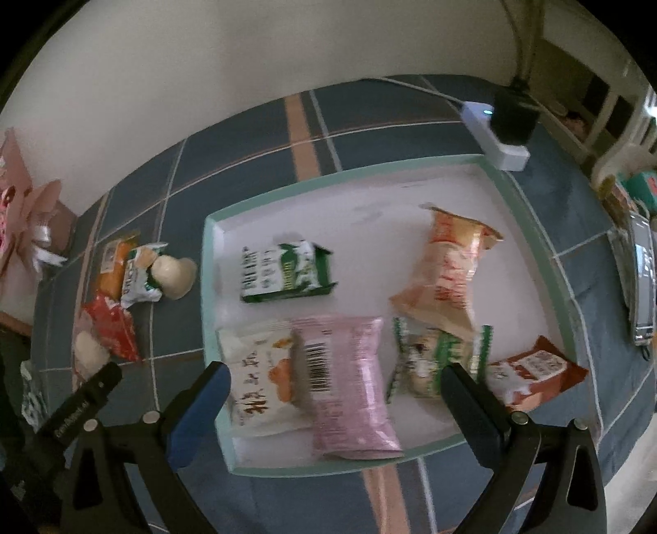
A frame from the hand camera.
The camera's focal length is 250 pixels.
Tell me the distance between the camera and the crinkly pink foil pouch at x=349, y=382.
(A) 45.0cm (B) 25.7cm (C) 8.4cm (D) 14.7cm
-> (D)
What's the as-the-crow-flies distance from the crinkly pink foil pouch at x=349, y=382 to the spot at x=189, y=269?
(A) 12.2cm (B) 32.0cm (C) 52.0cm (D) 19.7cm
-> (D)
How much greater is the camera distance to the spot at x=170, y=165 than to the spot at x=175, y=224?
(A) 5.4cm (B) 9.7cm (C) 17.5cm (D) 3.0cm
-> (A)
